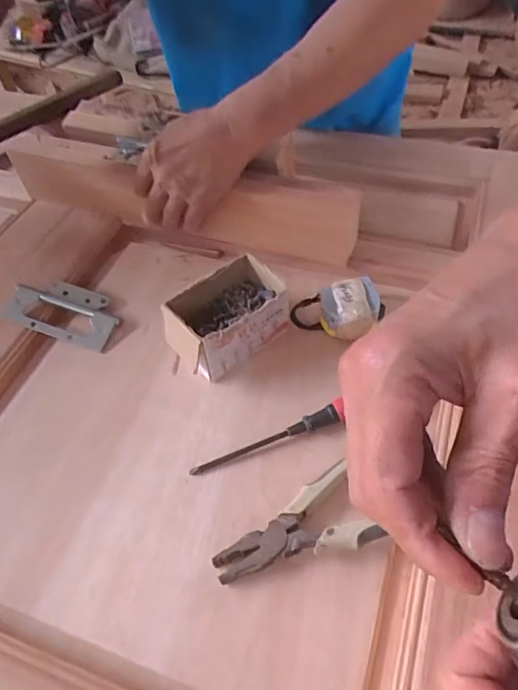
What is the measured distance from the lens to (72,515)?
1.478ft

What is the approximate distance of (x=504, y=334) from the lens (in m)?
0.17

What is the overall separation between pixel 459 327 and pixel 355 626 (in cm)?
30.2

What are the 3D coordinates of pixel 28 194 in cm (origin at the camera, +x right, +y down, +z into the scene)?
(-31.8, -20.7, 71.0)

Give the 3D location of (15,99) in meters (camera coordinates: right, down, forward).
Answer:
(-0.407, -0.410, 0.862)

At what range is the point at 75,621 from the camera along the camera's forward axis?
0.40 meters

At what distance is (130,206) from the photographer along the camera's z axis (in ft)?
2.12

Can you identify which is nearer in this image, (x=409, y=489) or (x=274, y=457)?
(x=409, y=489)

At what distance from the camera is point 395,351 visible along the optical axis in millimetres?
173

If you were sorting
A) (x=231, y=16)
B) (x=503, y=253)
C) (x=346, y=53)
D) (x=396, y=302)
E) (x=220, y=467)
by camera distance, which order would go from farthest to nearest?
(x=231, y=16) → (x=396, y=302) → (x=346, y=53) → (x=220, y=467) → (x=503, y=253)

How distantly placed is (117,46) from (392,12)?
0.92 meters

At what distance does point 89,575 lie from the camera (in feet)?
1.38

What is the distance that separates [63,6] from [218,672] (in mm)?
1598

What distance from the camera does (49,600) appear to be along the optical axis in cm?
41.2

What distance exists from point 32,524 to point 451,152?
70.1cm

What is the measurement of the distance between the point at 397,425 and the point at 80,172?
58.6 cm

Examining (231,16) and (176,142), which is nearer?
(176,142)

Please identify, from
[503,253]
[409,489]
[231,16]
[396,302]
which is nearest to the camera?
[409,489]

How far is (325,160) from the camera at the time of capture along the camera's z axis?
0.73 m

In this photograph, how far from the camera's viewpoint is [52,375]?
1.760ft

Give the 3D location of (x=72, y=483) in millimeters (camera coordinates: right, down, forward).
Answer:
(-168, 125, 466)

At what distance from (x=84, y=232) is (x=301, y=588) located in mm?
505

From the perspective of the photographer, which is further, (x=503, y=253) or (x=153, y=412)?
(x=153, y=412)
